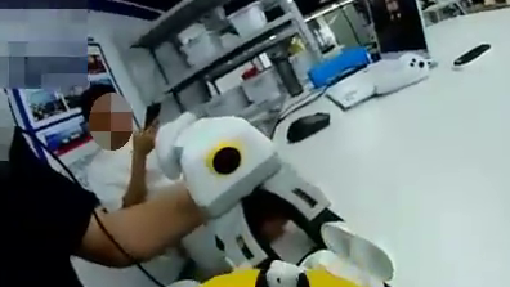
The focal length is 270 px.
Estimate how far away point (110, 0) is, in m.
1.993
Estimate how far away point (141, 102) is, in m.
2.003
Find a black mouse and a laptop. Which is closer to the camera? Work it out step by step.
Black mouse: pixel (307, 126), depth: about 55.1 cm
Laptop: pixel (389, 10), depth: about 66.4 cm
Depths: 55.1 < 66.4
Closer: black mouse
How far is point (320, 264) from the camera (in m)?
0.142
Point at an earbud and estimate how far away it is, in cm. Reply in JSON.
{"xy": [281, 281], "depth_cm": 11.2}
